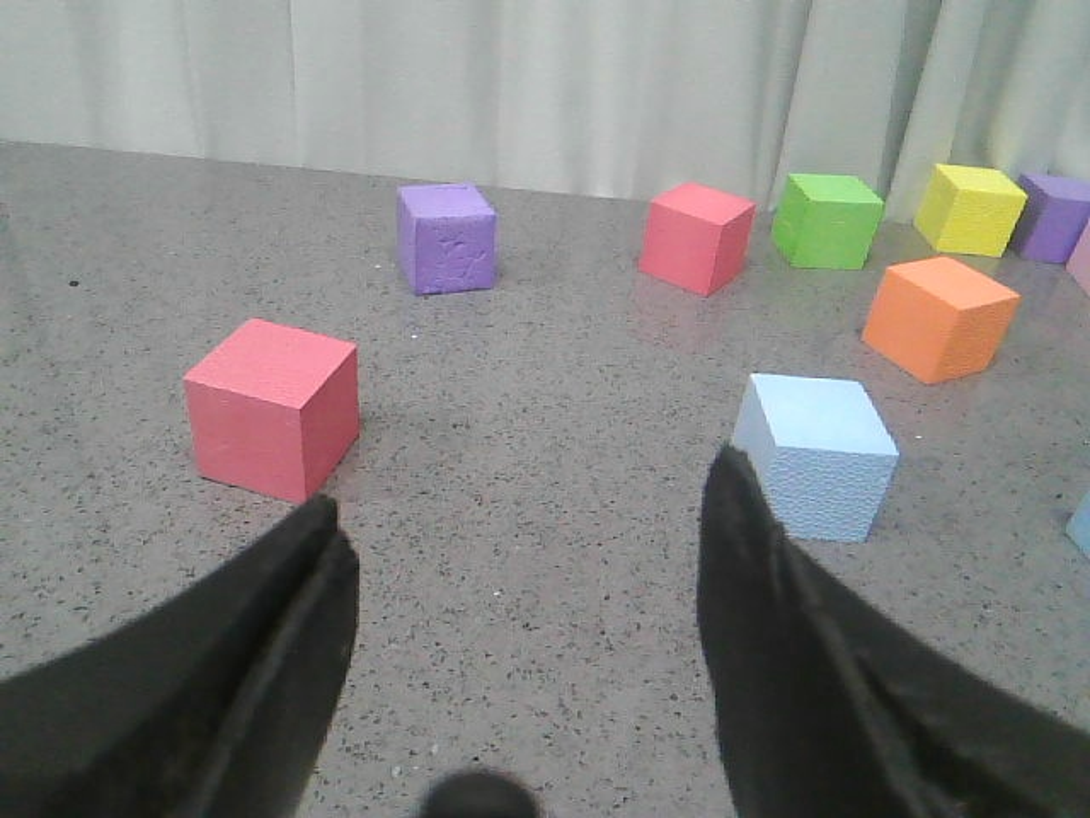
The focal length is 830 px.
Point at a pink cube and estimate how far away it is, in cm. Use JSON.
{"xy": [275, 396], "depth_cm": 38.7}
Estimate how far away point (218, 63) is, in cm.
73.3
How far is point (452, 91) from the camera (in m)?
0.742
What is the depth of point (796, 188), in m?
0.689
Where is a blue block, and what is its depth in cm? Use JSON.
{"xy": [820, 447], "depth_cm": 39.5}
